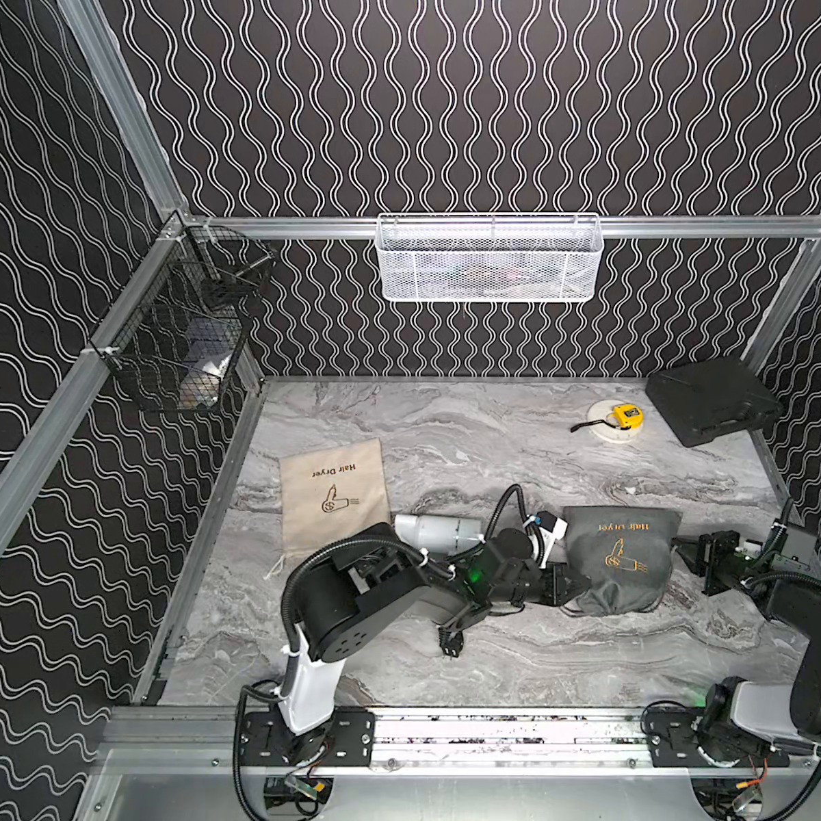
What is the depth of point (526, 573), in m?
0.79
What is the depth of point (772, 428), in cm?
114.9
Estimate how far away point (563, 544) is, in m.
0.96
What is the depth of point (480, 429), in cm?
113.4
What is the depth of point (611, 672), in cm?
82.3
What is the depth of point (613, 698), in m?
0.80
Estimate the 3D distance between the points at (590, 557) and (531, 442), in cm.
30.7
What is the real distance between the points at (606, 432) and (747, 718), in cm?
61.5
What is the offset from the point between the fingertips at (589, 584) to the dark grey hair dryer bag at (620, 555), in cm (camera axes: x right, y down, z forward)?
6.1, -4.3, 2.7
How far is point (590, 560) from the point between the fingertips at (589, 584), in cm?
4.9
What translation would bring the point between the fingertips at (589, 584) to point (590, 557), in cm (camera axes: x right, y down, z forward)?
1.3, -3.4, 4.5
